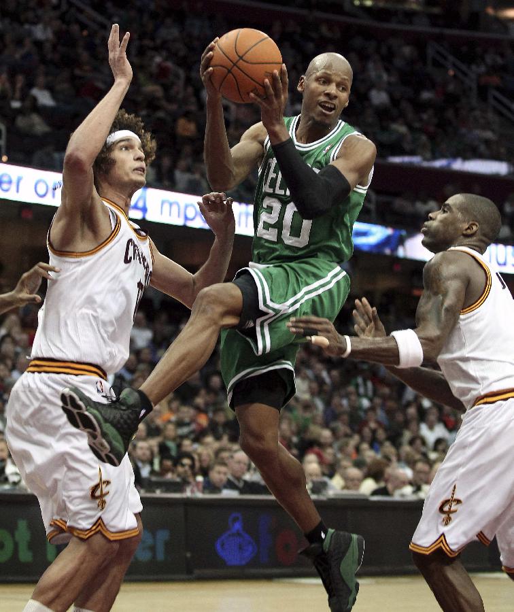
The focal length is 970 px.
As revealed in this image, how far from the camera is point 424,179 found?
23016mm

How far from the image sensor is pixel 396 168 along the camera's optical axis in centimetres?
2238

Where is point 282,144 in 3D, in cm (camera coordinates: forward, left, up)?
(454, -12, 76)

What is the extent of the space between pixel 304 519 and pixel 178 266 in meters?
1.51

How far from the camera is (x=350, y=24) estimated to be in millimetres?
25828

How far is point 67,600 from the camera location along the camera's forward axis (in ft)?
13.3

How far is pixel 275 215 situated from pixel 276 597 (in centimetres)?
430

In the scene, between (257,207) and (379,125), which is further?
(379,125)

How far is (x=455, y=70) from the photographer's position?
2634cm

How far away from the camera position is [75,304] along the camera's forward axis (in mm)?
4355

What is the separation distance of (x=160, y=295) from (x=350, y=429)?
492 centimetres

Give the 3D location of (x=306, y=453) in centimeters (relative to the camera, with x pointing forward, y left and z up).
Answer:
(1255, -65, -191)

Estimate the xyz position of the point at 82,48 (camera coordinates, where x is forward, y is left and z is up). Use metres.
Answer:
(17.98, 3.24, 4.79)

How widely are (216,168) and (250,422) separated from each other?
1.33m

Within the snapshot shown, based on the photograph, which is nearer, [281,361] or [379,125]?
[281,361]

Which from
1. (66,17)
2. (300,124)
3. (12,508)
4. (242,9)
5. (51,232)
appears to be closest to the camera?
(51,232)

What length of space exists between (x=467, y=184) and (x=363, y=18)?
6.12 meters

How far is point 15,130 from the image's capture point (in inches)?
580

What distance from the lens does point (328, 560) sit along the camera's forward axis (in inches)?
198

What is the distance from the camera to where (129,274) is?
14.9ft

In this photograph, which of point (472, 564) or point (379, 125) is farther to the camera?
point (379, 125)

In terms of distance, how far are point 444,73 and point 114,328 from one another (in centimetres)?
2330

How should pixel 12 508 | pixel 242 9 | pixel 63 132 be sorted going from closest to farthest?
pixel 12 508
pixel 63 132
pixel 242 9
